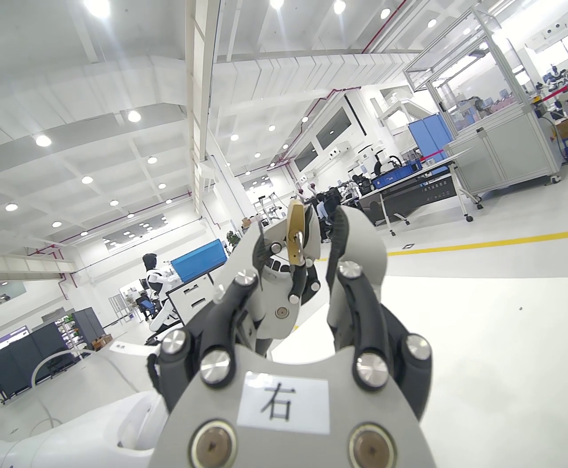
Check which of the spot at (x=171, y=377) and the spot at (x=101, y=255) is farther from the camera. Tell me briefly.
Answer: The spot at (x=101, y=255), it's more distant.
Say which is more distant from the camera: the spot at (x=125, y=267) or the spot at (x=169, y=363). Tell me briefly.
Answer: I'd go with the spot at (x=125, y=267).
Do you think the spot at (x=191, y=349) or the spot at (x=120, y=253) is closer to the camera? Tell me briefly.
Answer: That's the spot at (x=191, y=349).
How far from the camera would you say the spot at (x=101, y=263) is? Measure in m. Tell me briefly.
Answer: About 6.18m.
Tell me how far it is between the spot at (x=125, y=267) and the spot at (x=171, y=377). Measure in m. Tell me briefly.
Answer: The distance is about 8.03m.
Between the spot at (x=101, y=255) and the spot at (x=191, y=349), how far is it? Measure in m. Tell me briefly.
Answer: That's roughly 8.31m.
